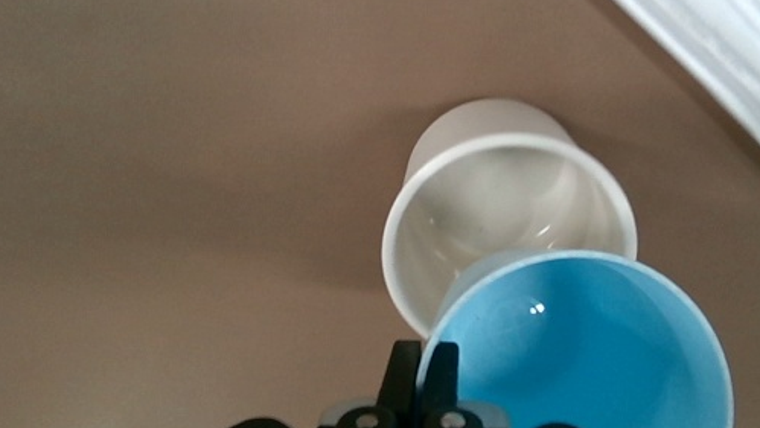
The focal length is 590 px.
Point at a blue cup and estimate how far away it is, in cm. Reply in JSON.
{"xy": [584, 338], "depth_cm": 19.8}
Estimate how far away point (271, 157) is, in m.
0.292
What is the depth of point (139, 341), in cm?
32.3
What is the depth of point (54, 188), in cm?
29.4
